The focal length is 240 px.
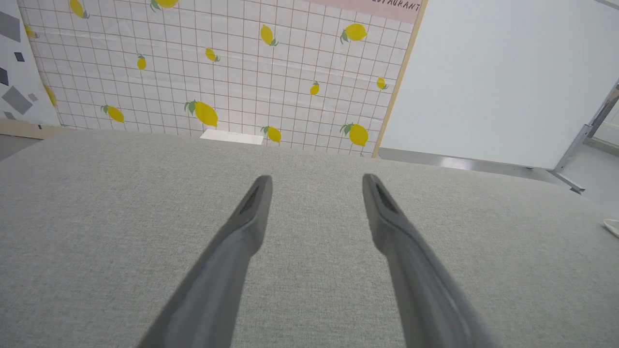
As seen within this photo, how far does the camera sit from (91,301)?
0.549 feet

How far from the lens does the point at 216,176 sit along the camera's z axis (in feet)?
1.050

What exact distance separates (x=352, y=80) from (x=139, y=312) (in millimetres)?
843

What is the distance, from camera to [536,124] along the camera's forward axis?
1.151 m

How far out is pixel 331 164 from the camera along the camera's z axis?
15.72 inches

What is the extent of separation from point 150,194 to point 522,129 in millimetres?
1570

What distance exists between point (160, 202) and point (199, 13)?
711mm

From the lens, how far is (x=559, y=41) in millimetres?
941

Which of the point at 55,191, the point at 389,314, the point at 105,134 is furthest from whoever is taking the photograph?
the point at 105,134

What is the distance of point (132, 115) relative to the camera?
2.927 feet

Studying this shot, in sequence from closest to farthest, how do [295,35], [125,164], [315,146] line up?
[125,164] < [295,35] < [315,146]

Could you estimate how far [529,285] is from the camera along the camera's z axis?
238mm

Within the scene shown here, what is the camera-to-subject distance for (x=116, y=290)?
0.177 meters

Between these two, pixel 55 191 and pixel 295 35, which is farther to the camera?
pixel 295 35

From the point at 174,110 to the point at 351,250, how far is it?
0.894 meters

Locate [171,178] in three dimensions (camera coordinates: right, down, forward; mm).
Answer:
(-174, 16, 303)

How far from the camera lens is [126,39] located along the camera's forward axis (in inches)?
29.64

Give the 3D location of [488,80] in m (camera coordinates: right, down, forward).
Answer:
(0.804, -0.379, 1.029)

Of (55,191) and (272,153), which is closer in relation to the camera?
(55,191)

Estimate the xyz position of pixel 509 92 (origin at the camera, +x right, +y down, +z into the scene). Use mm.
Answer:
(930, -339, 1058)

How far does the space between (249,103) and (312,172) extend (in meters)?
0.612

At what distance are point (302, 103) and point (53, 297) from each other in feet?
2.671

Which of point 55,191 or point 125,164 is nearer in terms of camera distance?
point 55,191
